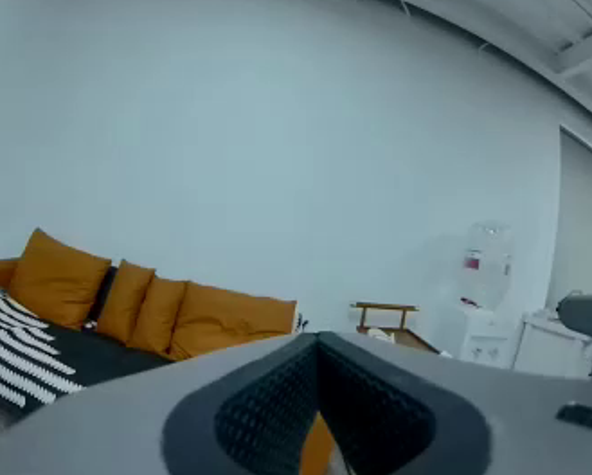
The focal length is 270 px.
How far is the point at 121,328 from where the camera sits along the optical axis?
3.596 ft

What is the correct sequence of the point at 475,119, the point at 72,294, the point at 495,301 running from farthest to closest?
the point at 475,119, the point at 495,301, the point at 72,294

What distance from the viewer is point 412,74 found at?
4.709ft

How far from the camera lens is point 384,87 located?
55.80 inches

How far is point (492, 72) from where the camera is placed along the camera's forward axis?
59.16 inches

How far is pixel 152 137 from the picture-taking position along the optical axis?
4.205 feet

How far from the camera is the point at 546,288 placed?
1.590 metres

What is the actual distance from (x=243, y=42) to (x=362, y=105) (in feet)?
2.567

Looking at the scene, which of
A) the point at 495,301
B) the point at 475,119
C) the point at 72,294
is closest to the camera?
the point at 72,294

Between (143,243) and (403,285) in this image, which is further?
(403,285)

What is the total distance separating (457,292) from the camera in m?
1.403

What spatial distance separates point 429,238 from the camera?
1484mm

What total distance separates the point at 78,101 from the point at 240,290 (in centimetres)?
140.3

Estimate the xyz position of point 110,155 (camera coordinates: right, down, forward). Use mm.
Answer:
(-986, -406, 1255)

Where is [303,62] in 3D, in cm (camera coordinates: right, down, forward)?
(3.0, -99.6, 135.8)

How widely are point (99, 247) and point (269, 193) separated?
36.61 inches

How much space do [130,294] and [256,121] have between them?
104.4 cm

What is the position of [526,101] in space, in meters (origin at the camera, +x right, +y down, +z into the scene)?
(1.801, -1.021, 1.544)

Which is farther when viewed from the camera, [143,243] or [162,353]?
[143,243]

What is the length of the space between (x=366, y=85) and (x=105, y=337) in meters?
1.866

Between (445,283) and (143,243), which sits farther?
(445,283)

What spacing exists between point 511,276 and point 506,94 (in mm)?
1377

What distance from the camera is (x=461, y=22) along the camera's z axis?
4.318 feet
